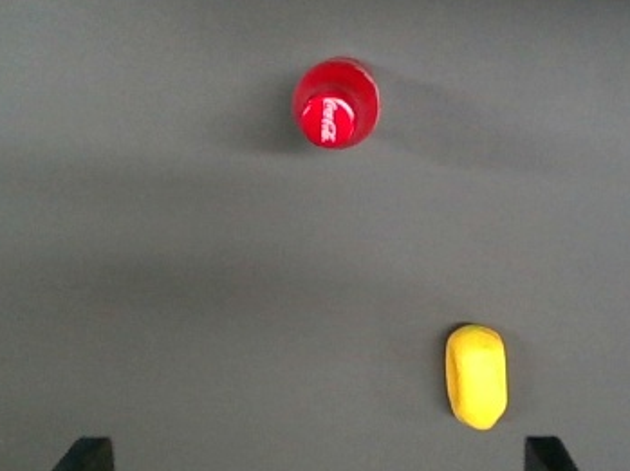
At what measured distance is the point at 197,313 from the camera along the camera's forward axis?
1.842 feet

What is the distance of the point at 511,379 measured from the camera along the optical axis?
0.561 m

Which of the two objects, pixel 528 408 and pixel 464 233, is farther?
pixel 528 408

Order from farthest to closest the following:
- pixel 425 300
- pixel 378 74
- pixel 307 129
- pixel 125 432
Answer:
pixel 125 432 > pixel 425 300 > pixel 378 74 > pixel 307 129

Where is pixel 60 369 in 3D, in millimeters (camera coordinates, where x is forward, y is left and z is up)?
(582, 207, -109)

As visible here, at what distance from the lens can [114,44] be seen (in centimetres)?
51.1

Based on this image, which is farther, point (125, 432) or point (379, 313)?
point (125, 432)

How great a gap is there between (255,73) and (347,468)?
333 mm

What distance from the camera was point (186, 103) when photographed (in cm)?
51.9

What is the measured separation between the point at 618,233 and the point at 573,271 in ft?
0.147

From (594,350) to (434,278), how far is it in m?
0.145

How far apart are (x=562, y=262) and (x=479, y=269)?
6.5cm

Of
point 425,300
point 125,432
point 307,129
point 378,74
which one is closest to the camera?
point 307,129

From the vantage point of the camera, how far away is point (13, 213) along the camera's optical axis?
55.0 cm

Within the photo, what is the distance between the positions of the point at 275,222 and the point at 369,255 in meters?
0.077

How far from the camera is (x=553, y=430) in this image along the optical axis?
22.45 inches

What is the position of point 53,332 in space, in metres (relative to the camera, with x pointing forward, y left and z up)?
(0.574, 0.210, -0.078)

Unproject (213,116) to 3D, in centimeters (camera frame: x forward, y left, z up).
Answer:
(52.0, 7.5, 8.9)

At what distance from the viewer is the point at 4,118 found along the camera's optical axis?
53.1cm

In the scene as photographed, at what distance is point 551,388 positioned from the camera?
561mm

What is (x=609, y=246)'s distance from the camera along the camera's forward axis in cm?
52.7

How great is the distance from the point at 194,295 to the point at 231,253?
47mm

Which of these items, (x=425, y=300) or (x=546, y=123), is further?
(x=425, y=300)
